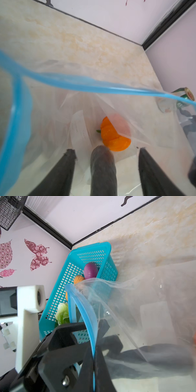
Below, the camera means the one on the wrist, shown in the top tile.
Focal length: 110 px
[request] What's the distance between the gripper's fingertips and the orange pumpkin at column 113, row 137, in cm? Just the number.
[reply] 13.7
